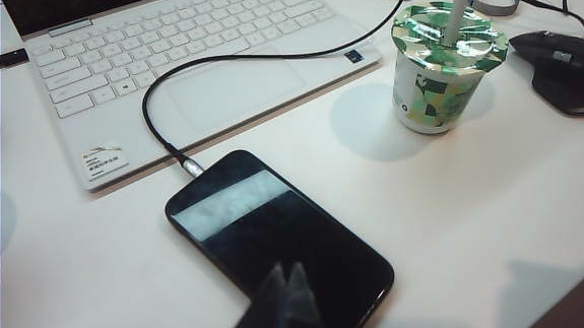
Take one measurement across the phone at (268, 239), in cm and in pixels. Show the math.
Physical span ≈ 16.1 cm
Opposite edges: (194, 180), (367, 317)
Span in pixels = √((367 − 194)² + (317 − 180)²) = 221 px
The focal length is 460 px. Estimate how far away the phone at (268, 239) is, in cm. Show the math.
Distance = focal length × physical span / span in pixels = 460 × 16.1 / 221 = 33.5 cm
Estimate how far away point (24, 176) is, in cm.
36.4
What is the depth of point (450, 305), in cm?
31.8
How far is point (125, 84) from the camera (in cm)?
42.7
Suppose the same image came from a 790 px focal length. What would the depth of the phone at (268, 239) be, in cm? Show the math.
Distance = focal length × physical span / span in pixels = 790 × 16.1 / 221 = 57.6 cm
